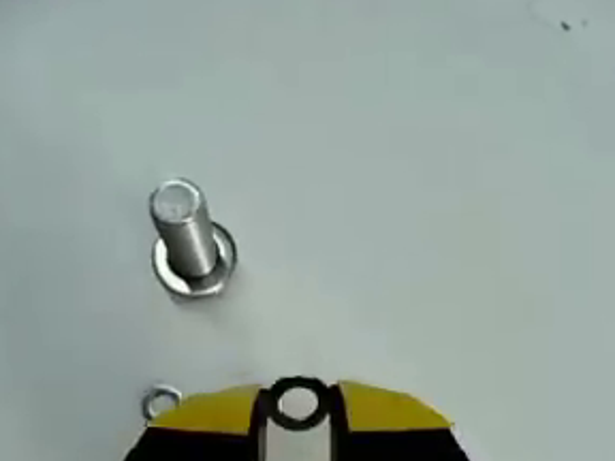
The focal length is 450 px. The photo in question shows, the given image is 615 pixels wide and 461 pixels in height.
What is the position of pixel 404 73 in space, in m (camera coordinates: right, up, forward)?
(0.063, 0.099, 0.271)

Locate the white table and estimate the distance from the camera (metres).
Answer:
[485, 146], 0.252 metres

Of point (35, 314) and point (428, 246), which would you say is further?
point (428, 246)

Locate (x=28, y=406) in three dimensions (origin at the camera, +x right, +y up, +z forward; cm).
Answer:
(-12.4, -8.4, 16.6)

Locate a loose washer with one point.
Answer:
(161, 404)

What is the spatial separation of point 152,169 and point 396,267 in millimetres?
133

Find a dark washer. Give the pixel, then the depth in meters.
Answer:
[297,404], 0.182 meters

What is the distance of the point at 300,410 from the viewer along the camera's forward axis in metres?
0.181

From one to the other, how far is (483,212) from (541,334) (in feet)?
0.240

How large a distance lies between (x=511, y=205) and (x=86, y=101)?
0.256 m

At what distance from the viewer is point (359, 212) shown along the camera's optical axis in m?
0.225

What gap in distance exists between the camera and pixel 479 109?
0.265 meters

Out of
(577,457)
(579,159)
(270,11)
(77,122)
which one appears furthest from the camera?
(270,11)

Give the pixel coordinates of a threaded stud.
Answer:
[186, 235]

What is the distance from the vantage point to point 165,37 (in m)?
0.266

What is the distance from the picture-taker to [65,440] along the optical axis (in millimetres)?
163

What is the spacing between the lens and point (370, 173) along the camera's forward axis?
9.27 inches

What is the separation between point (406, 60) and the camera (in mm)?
277

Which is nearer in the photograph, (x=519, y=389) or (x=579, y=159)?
(x=519, y=389)

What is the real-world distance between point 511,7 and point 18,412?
1.452ft

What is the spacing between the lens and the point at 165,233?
0.151 metres
